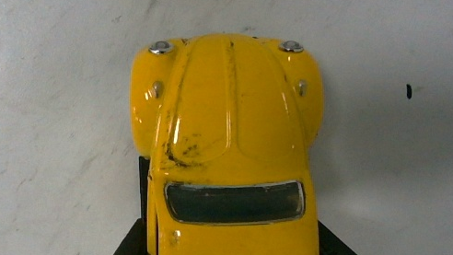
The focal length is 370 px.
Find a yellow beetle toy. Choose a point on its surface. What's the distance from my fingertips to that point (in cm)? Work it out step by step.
Where the fingertips would meet: at (206, 227), depth ≈ 10.0 cm
Yellow beetle toy: at (231, 196), depth ≈ 7.8 cm
Ahead = object depth − fingertip depth = 7.8 − 10.0 = -2.2 cm
Right of the fingertips ≈ 0.3 cm
Down from the fingertips ≈ -1.2 cm
Total distance = √(ahead² + right² + down²) = √((-2.2)² + 0.3² + (-1.2)²) = 2.5 cm
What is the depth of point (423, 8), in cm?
10.5
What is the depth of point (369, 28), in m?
0.105
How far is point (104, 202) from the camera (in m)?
0.108
